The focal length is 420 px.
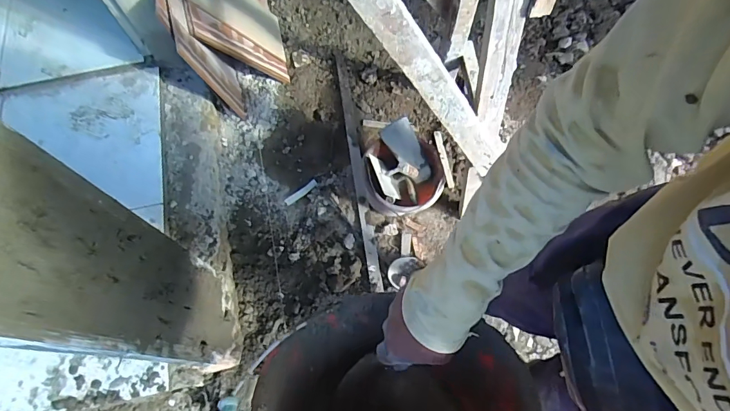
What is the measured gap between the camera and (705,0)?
0.20 m

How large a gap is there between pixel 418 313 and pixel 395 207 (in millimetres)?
756

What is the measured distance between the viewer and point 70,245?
55.8 cm

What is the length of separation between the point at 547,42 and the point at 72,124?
1.67 metres

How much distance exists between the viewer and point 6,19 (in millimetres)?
1511

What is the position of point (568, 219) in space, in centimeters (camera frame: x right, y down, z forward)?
(17.8, 1.3, 36.9)

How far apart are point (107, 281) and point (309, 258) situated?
2.299ft

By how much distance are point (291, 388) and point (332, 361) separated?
0.07 metres

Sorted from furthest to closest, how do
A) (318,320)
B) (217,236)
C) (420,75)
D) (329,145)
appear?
(329,145), (217,236), (420,75), (318,320)

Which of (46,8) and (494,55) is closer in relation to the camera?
(494,55)

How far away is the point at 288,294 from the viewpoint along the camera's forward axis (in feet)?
4.09

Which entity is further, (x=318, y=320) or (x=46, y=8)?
(x=46, y=8)

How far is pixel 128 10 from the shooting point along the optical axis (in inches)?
48.06

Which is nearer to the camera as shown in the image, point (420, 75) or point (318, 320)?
point (318, 320)

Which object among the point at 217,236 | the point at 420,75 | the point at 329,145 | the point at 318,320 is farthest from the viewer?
the point at 329,145

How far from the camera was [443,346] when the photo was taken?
422 mm

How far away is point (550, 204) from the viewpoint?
350mm

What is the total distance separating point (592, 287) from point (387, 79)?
123.5 cm

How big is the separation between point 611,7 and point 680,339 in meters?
1.74

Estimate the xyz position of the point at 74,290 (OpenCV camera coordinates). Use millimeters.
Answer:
(-376, 110, 546)

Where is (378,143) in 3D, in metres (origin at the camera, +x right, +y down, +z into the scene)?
(0.041, -0.182, 1.234)

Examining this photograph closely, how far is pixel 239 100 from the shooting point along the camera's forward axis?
149.7 cm

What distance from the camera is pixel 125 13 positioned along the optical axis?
1.24 meters
